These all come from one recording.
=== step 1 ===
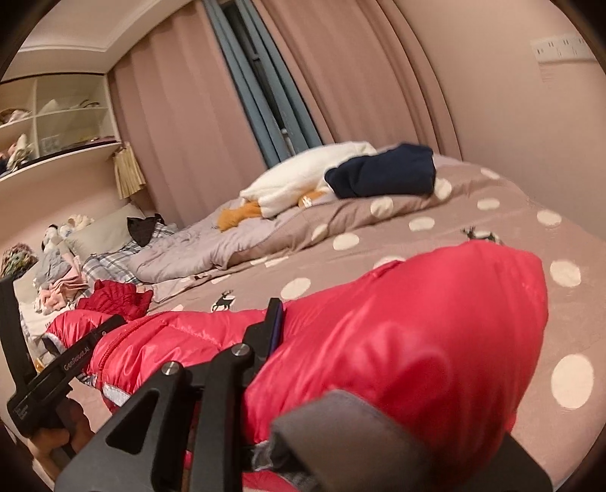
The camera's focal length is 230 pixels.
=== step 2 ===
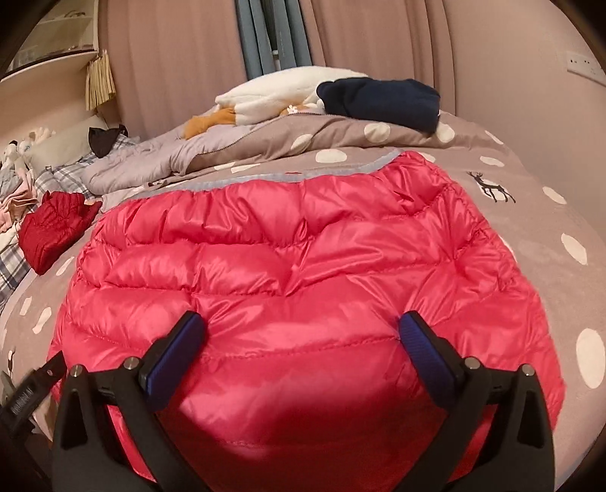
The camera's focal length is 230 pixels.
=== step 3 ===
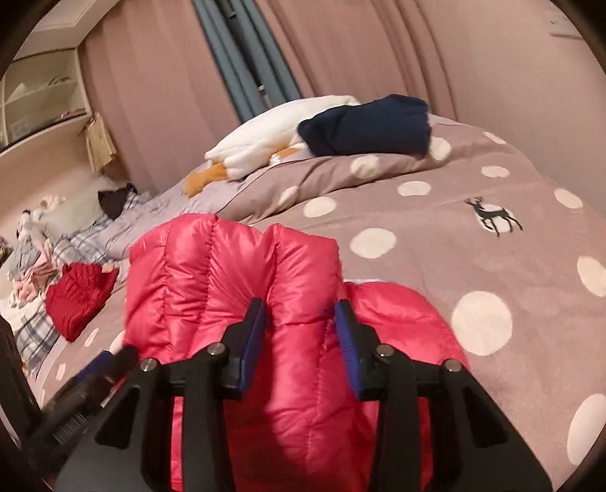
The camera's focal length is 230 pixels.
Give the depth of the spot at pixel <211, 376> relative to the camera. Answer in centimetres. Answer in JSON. {"answer_cm": 6.2}
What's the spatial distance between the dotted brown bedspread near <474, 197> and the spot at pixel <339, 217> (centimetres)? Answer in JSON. {"answer_cm": 22.3}
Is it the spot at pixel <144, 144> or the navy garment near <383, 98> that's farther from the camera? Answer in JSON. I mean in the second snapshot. {"answer": "spot at pixel <144, 144>"}
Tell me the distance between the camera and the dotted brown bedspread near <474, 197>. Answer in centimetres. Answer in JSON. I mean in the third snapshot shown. {"answer_cm": 27.8}
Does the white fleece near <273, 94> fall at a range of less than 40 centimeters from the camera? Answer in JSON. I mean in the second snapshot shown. {"answer": false}
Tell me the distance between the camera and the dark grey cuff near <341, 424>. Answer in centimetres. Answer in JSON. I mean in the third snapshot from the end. {"answer_cm": 4.4}
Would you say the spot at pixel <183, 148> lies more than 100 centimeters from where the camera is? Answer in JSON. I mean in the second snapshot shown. {"answer": false}
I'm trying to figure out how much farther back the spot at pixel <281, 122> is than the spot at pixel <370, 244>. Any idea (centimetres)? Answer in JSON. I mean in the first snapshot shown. {"answer_cm": 76.0}
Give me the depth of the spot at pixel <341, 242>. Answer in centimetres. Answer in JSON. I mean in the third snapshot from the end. {"answer_cm": 55.6}
